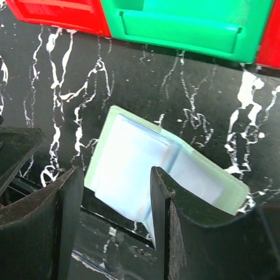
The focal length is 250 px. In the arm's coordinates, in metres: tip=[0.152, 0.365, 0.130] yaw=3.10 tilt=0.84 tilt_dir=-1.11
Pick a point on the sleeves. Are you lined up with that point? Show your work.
Sleeves: pixel (137, 157)
Going straight down, the gripper lands at: (169, 146)
Error right in the image: about -0.031 m
Error up in the image: about -0.013 m
Image right, in the arm's axes = (cos(yaw), sin(yaw)) = (cos(3.10), sin(3.10)) = (-0.999, 0.042)
Image up, in the arm's axes = (-sin(yaw), cos(yaw)) = (-0.042, -0.999)
Move = error right * image right + error up * image up = -0.031 * (-0.999, 0.042) + (-0.013) * (-0.042, -0.999) = (0.032, 0.012) m
Goal = tip + move = (0.152, 0.365) + (0.032, 0.012) = (0.184, 0.377) m
Length of the move = sqrt(0.032^2 + 0.012^2) = 0.034 m
Lined up (within 0.02 m)? 0.034 >= 0.02, so no
